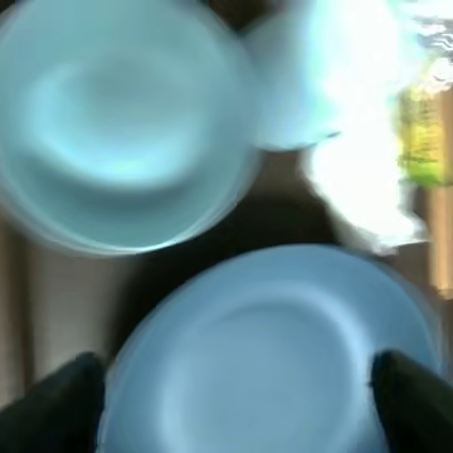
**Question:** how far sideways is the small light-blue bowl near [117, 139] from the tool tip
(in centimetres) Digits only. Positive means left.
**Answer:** 6.6

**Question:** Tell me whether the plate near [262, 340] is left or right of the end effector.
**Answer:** right

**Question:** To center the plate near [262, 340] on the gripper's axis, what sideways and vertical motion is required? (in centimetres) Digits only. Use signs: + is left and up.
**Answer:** [-1.5, -10.3]

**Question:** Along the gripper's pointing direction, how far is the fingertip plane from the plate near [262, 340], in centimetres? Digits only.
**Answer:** 12.7

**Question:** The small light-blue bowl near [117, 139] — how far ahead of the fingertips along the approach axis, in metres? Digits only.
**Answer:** 0.149

